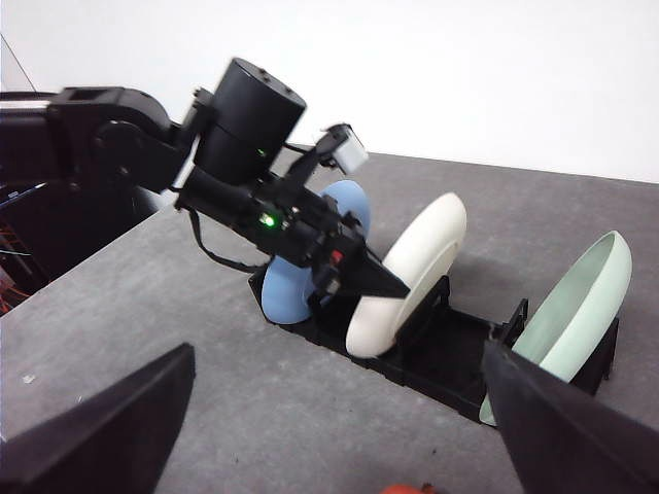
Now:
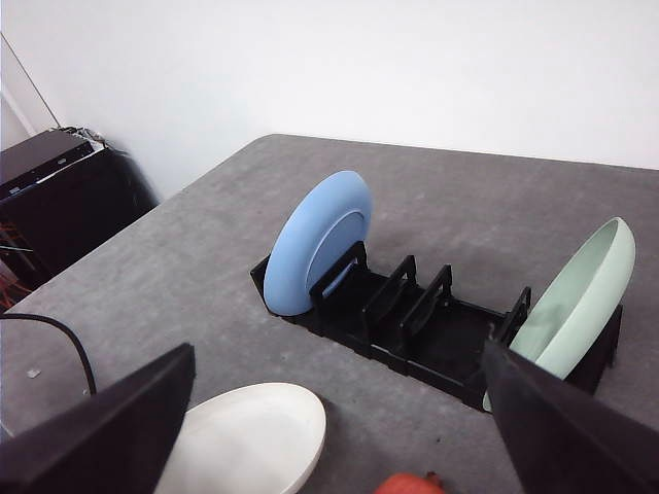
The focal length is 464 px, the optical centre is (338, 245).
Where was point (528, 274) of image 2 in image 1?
[526, 285]
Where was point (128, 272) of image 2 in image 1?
[126, 278]
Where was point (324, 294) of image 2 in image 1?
[322, 303]
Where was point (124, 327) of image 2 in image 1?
[120, 334]
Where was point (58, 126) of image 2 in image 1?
hidden
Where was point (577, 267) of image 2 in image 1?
[574, 279]
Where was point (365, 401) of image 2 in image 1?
[361, 411]
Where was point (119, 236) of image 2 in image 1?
[118, 242]
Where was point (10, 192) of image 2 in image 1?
[9, 197]
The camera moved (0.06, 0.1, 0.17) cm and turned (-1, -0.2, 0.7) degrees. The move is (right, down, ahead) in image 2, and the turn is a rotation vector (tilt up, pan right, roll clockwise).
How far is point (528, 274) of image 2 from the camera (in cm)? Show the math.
Same point in image 1: (526, 285)
Lens distortion: small
Corrected for the turn = (526, 285) rotated by (1, 0.2, -0.7) degrees = (528, 275)
Parallax in y = 275 - 274 = 1 px, too small to triangulate
Depth by eye ≈ 59.2 cm
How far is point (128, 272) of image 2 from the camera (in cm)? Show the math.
Same point in image 1: (126, 278)
Lens distortion: small
Corrected for the turn = (126, 278) rotated by (1, 0.2, -0.7) degrees = (129, 272)
Parallax in x = 129 - 128 = 1 px, too small to triangulate
Depth by eye ≈ 81.9 cm
